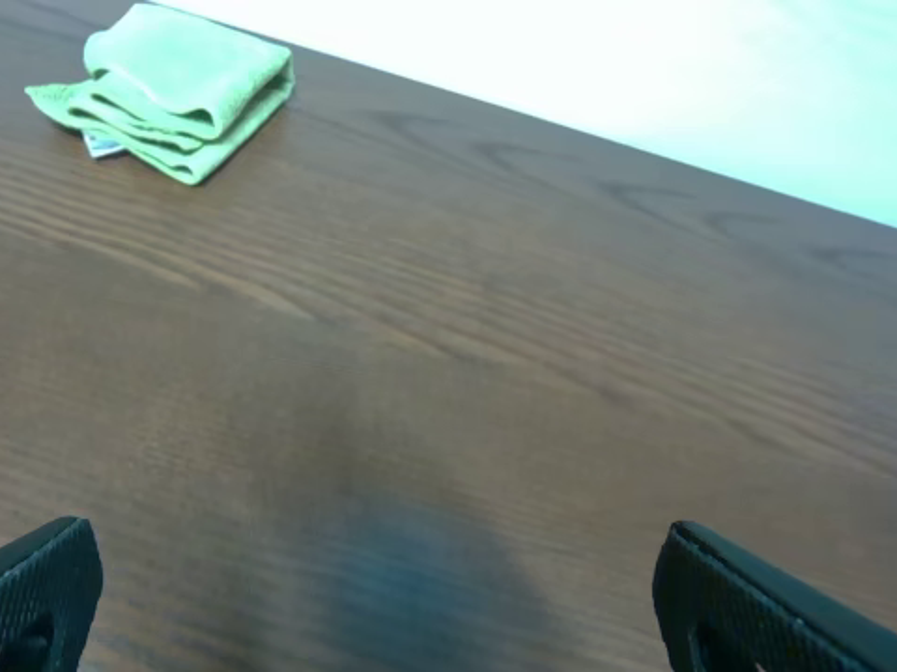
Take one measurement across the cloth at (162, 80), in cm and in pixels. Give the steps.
Real size ≈ 12.4 cm
Opposite edges: (86, 45), (259, 126)
Apparent size = √((259 − 86)² + (126 − 45)²) = 191 px
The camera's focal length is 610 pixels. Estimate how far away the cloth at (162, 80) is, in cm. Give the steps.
Distance = focal length × real size / apparent size = 610 × 12.4 / 191 = 39.6 cm
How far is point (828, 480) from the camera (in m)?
0.326
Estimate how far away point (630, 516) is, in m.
0.280
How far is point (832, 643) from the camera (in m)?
0.060
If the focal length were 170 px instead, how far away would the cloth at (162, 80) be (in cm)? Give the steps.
Distance = focal length × real size / apparent size = 170 × 12.4 / 191 = 11.0 cm
